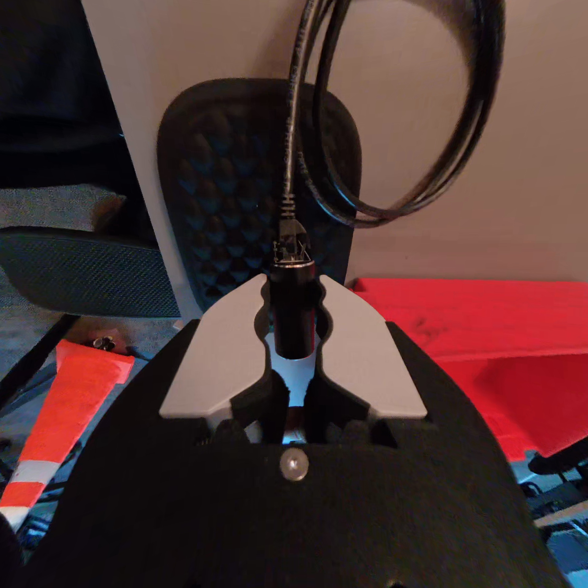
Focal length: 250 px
(1) How much distance separates the camera from the black plug at x=289, y=235 (meters)? No need to be exact. Return JSON.
Solution: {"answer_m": 0.12}
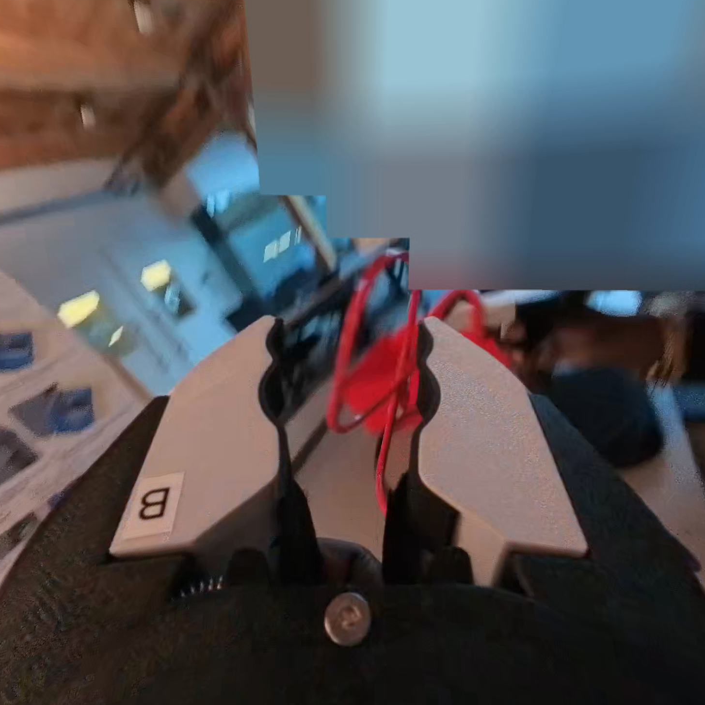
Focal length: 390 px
(2) How much distance separates the camera from the spot at pixel x=408, y=336 (meters)? No need to be exact. Return JSON.
Solution: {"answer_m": 0.37}
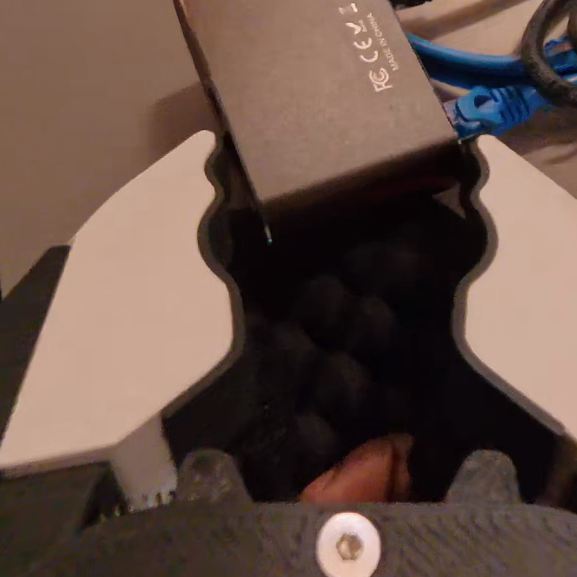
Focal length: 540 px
(3) How much distance separates the camera from the switch at x=311, y=80 (meters)? No need to be exact. Return JSON.
Solution: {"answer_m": 0.12}
